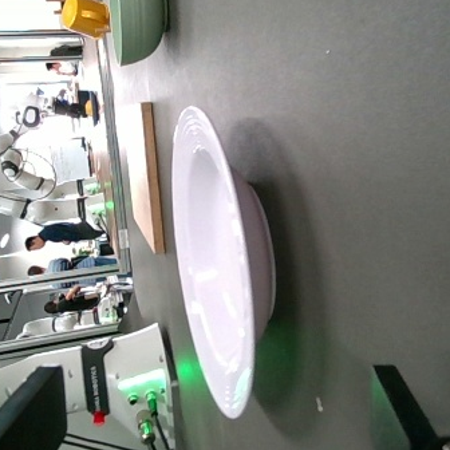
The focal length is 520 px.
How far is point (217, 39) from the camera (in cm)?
39.4
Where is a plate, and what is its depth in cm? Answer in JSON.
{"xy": [217, 265], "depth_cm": 42.3}
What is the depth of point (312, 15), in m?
0.241
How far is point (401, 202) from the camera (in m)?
0.189
